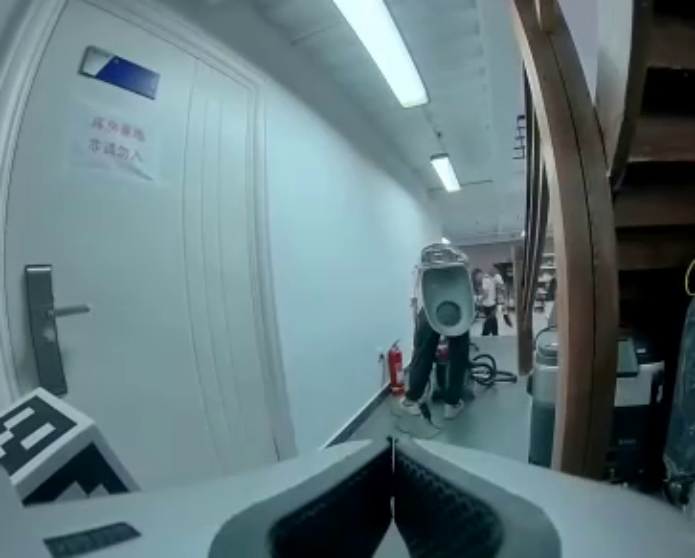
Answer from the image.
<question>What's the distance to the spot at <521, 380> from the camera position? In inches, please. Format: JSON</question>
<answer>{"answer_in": 104.5}</answer>
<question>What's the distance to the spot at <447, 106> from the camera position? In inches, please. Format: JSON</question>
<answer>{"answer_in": 106.5}</answer>
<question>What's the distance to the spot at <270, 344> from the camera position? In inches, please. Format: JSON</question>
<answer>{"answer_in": 59.7}</answer>
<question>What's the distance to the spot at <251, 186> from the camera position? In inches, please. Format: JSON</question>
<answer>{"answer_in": 59.5}</answer>
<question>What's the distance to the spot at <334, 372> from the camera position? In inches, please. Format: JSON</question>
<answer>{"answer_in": 81.4}</answer>
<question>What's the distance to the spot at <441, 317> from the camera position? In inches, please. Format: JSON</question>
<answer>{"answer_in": 73.7}</answer>
